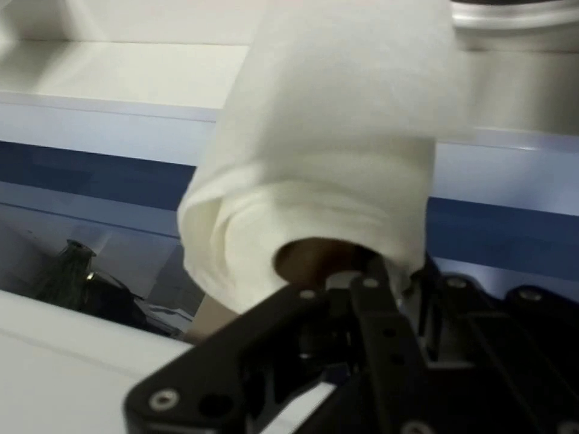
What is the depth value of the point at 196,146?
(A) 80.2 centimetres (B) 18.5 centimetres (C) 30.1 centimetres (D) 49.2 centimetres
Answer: D
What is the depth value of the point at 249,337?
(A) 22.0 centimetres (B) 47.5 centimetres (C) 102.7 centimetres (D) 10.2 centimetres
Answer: D
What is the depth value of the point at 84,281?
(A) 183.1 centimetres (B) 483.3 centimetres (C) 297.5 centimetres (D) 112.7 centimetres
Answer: D
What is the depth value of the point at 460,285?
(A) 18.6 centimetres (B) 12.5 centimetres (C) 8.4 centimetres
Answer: B
